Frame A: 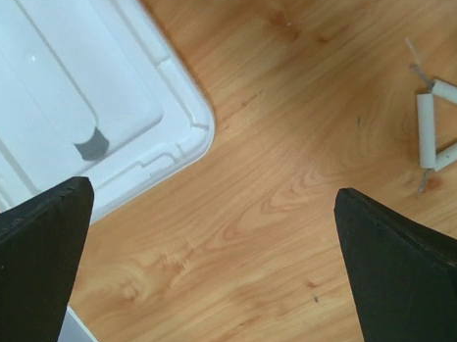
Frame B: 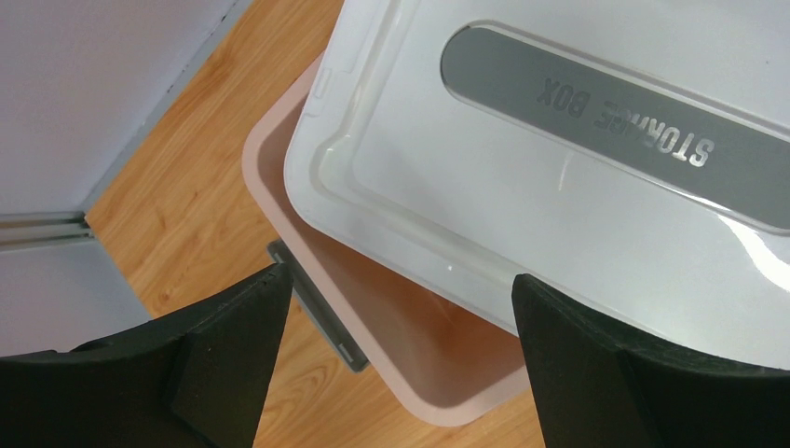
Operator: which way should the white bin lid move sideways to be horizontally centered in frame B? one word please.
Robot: Left
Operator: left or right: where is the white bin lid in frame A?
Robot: Left
